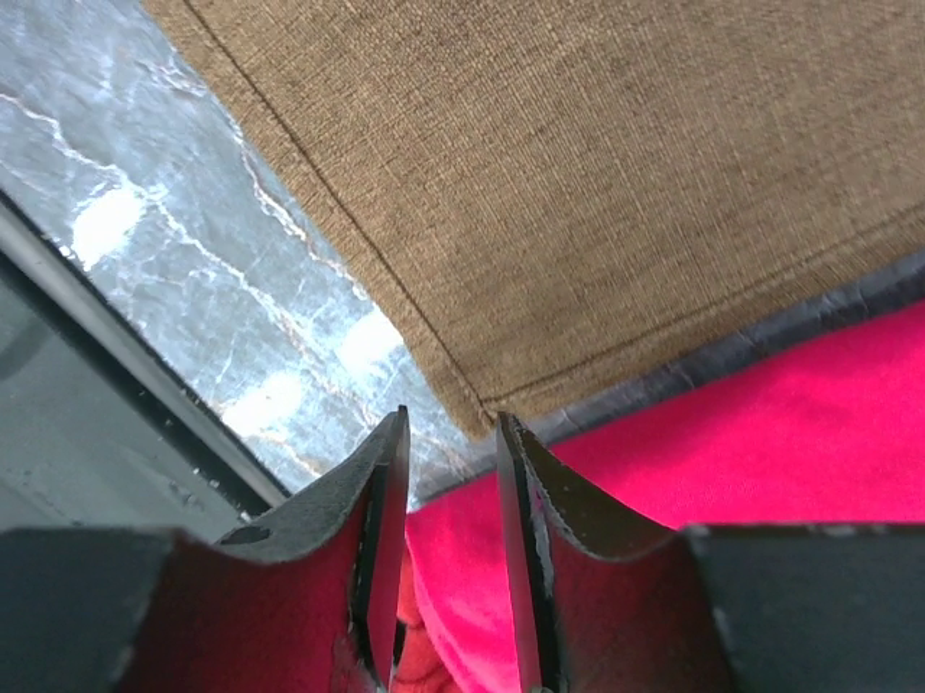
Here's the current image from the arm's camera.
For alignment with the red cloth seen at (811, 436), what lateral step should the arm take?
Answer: 8.6 centimeters right
